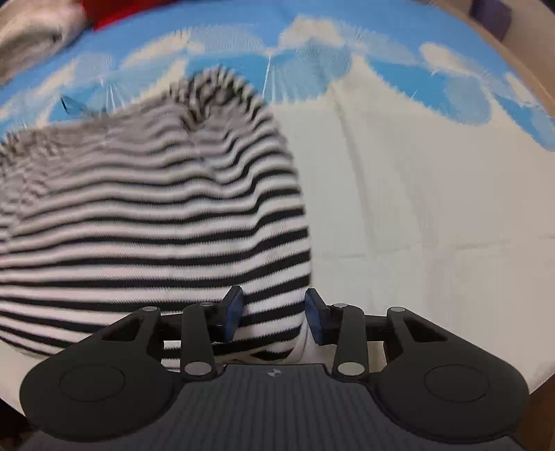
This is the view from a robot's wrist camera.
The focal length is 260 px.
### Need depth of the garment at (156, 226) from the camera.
Roughly 187 mm

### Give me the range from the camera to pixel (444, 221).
Roughly 214 mm

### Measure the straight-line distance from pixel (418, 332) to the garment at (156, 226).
Roughly 185 mm

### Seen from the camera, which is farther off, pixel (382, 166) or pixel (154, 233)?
Pixel (382, 166)

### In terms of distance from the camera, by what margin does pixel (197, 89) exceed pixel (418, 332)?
Roughly 146 mm

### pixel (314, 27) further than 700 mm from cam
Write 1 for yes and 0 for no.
0

